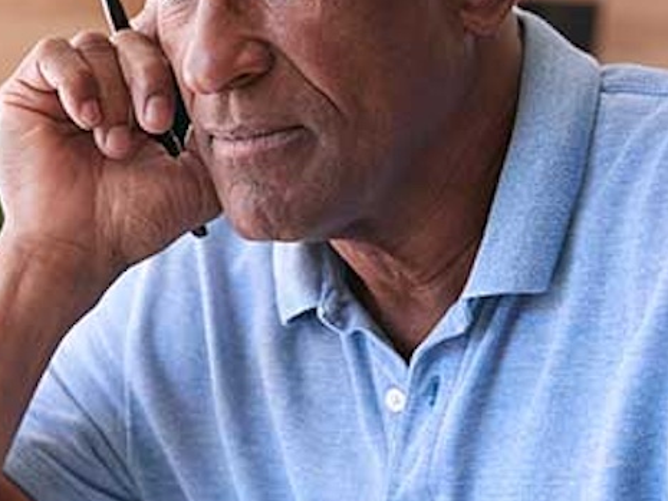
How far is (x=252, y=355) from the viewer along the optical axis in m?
1.32

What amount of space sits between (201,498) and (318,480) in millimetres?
120

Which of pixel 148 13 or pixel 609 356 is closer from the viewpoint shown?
pixel 609 356

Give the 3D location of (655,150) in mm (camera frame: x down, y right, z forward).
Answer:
(-59, 189, 1170)

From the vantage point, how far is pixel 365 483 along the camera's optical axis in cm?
123

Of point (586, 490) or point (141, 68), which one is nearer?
point (586, 490)

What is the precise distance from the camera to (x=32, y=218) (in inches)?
53.1

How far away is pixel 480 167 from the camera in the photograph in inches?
49.6

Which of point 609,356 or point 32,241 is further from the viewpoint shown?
point 32,241

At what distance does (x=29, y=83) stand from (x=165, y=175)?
13cm

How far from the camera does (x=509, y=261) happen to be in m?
1.16

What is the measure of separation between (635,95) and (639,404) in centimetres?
23

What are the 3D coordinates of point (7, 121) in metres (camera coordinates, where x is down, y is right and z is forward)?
(-0.09, -0.23, 1.41)

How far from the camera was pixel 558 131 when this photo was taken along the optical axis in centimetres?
120

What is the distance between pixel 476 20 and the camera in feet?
4.07

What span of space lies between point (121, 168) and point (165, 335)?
12 cm

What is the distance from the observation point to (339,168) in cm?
119

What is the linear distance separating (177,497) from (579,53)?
1.32 feet

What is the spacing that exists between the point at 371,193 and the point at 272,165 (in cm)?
6

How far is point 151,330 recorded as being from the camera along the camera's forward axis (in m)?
1.37

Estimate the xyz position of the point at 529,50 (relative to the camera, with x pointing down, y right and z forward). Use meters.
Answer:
(-0.13, 0.13, 1.28)
